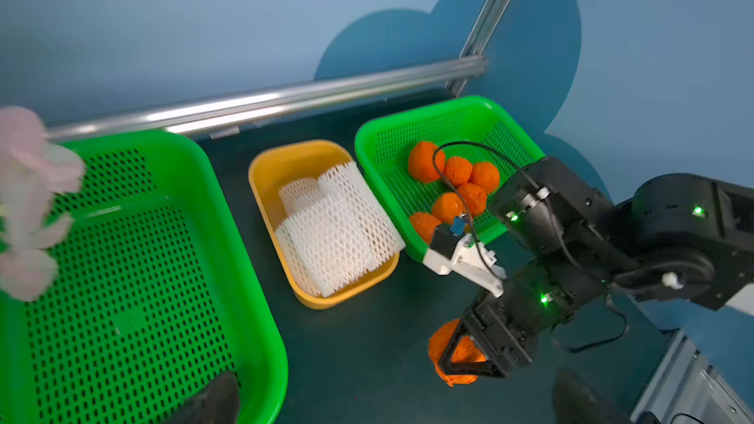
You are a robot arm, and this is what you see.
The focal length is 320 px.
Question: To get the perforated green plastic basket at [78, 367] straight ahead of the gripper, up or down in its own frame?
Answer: Down.

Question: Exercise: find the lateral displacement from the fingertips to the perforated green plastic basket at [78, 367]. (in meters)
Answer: Left by 0.335 m.

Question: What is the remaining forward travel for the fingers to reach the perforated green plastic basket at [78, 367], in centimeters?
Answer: Approx. 15.2 cm.

